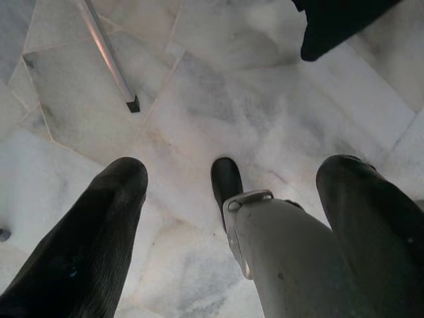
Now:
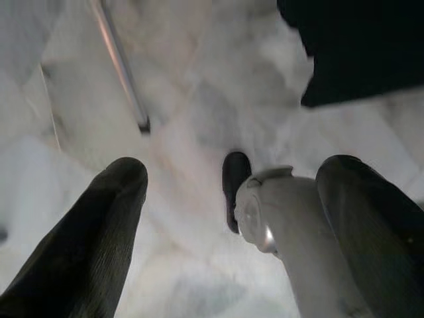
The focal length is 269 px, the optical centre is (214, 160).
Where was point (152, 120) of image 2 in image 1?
[140, 98]
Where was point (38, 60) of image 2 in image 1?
[20, 53]
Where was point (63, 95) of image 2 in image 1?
[49, 84]
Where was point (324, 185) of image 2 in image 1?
on the gripper
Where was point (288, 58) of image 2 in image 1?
[268, 18]
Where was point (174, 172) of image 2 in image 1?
[169, 147]
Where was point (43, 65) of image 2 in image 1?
[25, 57]
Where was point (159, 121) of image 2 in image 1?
[147, 97]
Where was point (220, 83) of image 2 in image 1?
[204, 52]
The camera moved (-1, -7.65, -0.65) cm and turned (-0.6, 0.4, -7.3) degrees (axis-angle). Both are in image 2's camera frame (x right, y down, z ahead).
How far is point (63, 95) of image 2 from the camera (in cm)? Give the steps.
In image 1: (49, 84)
Lens distortion: small
Corrected for the turn = (49, 84) rotated by (0.6, -0.4, 7.3) degrees = (57, 60)
Disparity in y = 60 - 95 = -35 px
Pixels from centre = 60 - 160 = -100 px
Depth = (focal length · move down - pixels from centre · move ahead) / disparity = (269 · (-7.65) - (-100) · (-0.65)) / (-35) = (-2057.85 - 65) / (-35) = -2122.85 / (-35) = 60.7 cm
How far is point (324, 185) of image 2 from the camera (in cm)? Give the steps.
In image 1: it moves with the camera, so can't triangulate
Depth by eye ≈ 9.6 cm
